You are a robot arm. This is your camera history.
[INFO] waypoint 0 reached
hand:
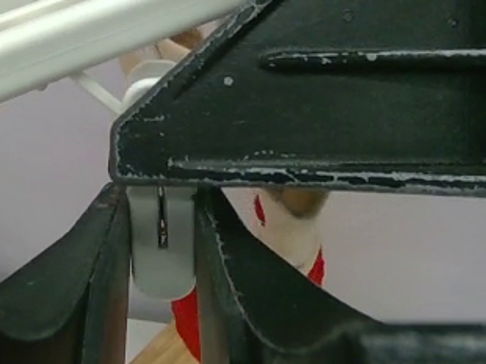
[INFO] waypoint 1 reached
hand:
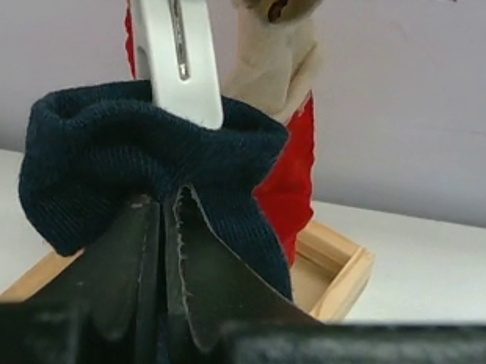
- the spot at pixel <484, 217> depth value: 684 mm
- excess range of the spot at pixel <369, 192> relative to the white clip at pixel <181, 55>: 550 mm
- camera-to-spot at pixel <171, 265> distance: 94 mm
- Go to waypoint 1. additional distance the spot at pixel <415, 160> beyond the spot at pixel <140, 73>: 503 mm
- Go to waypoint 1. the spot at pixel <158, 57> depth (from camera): 128 mm
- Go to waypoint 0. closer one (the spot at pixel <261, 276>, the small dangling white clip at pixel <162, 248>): the spot at pixel <261, 276>
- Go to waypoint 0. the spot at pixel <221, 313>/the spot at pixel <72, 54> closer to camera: the spot at pixel <221, 313>
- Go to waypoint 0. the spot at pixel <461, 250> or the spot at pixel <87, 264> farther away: the spot at pixel <461, 250>
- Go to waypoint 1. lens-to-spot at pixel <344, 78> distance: 585 mm
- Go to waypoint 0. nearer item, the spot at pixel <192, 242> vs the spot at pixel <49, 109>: the spot at pixel <192, 242>
